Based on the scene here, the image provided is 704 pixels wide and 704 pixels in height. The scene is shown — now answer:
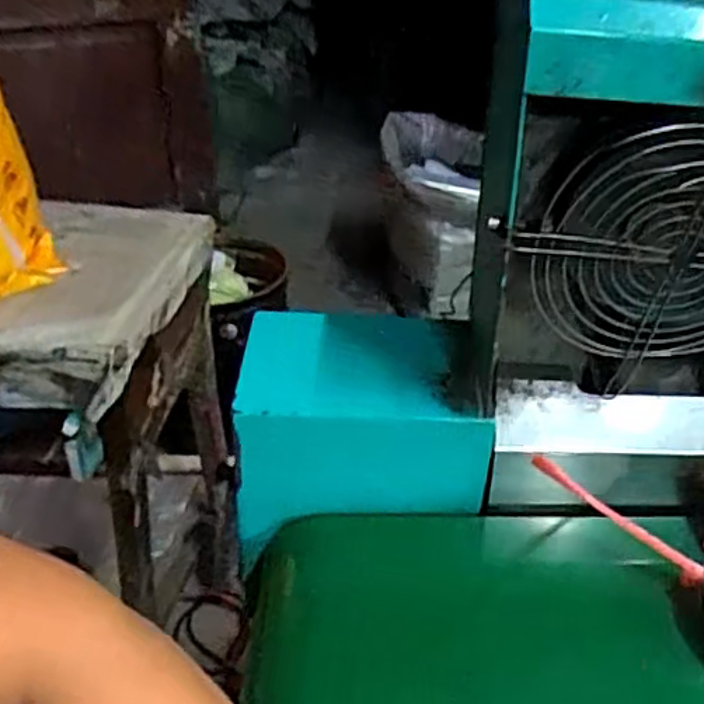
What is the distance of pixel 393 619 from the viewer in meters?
0.589

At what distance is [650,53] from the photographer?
0.391m

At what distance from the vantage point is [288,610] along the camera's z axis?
1.970 feet

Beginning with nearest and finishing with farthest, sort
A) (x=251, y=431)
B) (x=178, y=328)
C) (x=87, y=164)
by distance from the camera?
(x=251, y=431)
(x=178, y=328)
(x=87, y=164)

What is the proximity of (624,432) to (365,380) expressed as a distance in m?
0.181

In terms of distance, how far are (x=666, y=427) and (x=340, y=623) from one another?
0.889ft

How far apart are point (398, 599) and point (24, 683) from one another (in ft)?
1.013

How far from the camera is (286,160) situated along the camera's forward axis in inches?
103.50

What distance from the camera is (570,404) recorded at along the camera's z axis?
0.549 m

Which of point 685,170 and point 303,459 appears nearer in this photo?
point 685,170

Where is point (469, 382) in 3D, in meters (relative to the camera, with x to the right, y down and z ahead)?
(0.081, 0.021, 0.558)

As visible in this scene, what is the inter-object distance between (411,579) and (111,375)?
48.1cm

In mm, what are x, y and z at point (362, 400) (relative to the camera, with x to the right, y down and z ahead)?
(9, 33, 553)

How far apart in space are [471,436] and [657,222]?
0.183 metres

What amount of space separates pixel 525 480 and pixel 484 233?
18.3cm

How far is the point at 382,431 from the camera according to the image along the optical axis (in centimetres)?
54.5

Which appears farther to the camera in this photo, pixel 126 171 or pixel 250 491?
pixel 126 171

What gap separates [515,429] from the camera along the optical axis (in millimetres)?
548

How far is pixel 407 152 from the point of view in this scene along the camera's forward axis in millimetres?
1920

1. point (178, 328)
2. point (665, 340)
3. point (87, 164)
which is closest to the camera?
point (665, 340)

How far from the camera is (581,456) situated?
21.37 inches

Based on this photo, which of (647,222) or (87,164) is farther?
(87,164)

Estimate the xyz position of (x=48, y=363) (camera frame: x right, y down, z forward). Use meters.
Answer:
(-0.316, 0.015, 0.962)
